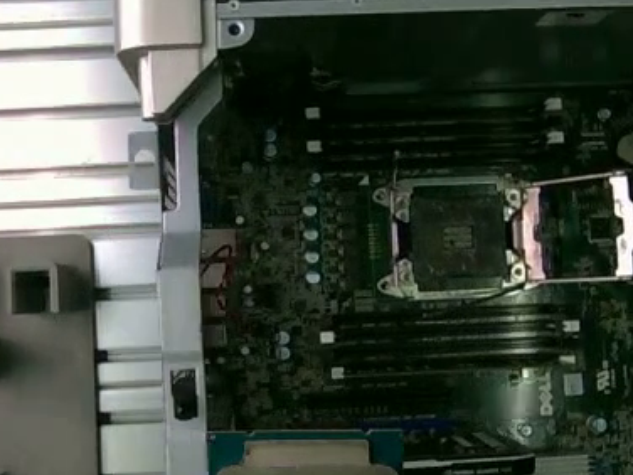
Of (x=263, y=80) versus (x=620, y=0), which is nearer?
(x=620, y=0)

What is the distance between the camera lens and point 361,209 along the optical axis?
42.0 centimetres

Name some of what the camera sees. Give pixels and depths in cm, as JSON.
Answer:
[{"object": "open socket", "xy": [455, 236], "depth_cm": 42.2}]

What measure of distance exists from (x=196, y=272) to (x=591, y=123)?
11.72 inches

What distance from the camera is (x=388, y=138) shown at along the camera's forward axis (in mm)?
423

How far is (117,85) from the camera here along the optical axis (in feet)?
1.422

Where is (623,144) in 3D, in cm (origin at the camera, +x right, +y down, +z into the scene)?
(19.2, -5.8, 43.4)

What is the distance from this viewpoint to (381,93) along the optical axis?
1.389 feet

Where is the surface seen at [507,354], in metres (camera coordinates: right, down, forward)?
(0.117, 0.072, 0.419)

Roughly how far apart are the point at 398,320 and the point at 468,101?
0.473ft

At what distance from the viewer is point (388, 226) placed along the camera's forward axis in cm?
41.9

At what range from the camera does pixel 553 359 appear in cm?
42.0

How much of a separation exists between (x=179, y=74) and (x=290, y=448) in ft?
0.554

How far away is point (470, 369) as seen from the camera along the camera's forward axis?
418 millimetres

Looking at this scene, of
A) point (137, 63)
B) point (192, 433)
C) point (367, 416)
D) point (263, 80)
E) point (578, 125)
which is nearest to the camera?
point (192, 433)

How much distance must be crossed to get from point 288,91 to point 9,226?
7.83 inches

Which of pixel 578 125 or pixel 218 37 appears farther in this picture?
pixel 578 125

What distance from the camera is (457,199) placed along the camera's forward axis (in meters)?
0.423
